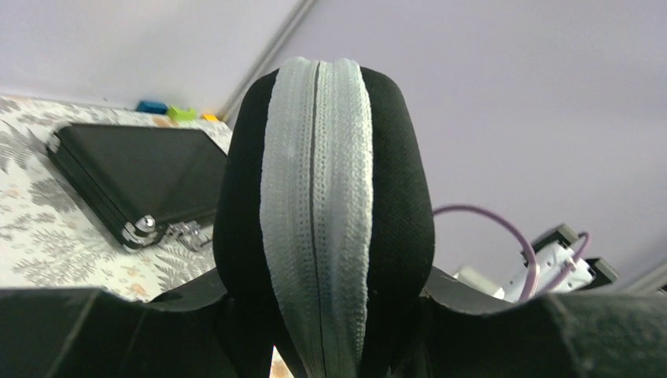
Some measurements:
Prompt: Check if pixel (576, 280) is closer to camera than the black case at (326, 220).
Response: No

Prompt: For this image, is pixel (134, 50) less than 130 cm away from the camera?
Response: Yes

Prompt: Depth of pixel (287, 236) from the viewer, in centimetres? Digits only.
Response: 7.3

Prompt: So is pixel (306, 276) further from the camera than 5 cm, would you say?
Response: Yes

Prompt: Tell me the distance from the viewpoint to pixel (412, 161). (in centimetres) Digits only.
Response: 8.0

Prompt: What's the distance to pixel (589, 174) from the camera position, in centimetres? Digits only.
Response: 74.2

